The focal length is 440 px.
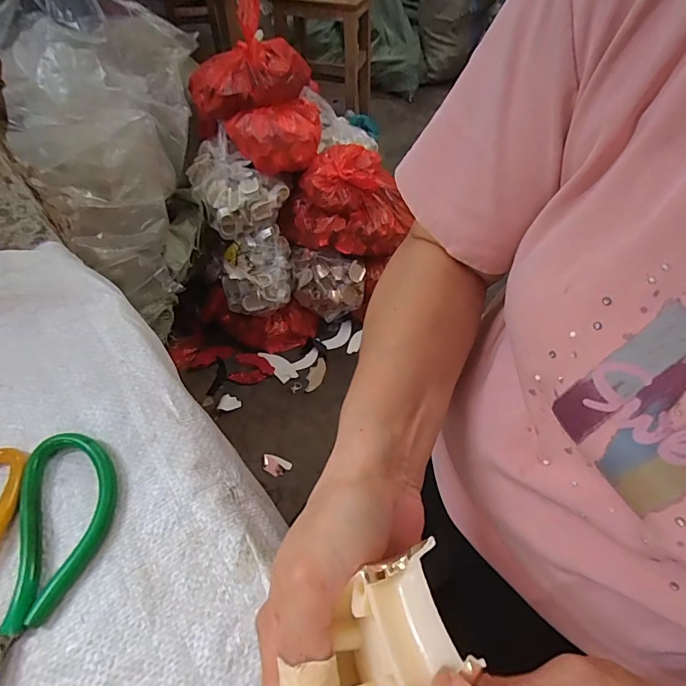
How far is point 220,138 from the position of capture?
1016 mm

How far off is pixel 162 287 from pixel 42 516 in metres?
0.723

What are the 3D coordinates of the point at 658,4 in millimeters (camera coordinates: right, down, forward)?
(115, -124, 157)

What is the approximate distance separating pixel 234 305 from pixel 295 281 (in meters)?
0.171

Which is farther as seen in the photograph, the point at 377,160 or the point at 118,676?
the point at 377,160

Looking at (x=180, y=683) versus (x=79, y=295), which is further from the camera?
(x=79, y=295)

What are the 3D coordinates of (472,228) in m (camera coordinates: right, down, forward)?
(0.076, -0.068, 0.255)

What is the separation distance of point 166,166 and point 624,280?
3.193 feet

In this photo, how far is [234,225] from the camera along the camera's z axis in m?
1.013

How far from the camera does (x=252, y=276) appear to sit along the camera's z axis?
104.1 centimetres

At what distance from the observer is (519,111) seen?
0.211 meters

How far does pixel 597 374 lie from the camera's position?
0.190 meters

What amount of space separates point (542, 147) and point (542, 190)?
0.072 feet

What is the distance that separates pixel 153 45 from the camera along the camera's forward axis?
0.946 metres

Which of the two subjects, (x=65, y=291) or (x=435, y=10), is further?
(x=435, y=10)

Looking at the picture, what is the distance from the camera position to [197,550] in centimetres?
24.4

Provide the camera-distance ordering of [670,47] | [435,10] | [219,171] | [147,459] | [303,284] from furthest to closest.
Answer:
[435,10] → [303,284] → [219,171] → [147,459] → [670,47]

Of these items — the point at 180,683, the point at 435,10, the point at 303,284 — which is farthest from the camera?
the point at 435,10

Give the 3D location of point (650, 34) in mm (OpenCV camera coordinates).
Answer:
(115, -115, 160)

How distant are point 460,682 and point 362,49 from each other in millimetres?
2112

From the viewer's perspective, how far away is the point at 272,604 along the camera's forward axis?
17.4 cm

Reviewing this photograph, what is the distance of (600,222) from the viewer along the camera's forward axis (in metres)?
0.188

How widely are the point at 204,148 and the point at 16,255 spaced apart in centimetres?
82.8
